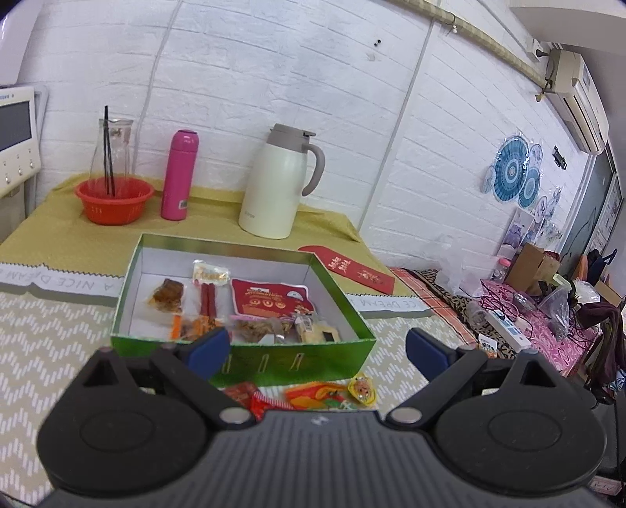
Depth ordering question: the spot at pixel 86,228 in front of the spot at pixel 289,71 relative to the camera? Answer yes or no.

yes

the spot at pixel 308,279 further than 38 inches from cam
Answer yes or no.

no

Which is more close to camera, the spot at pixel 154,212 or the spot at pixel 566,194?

spot at pixel 154,212

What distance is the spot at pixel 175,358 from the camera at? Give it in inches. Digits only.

3.3

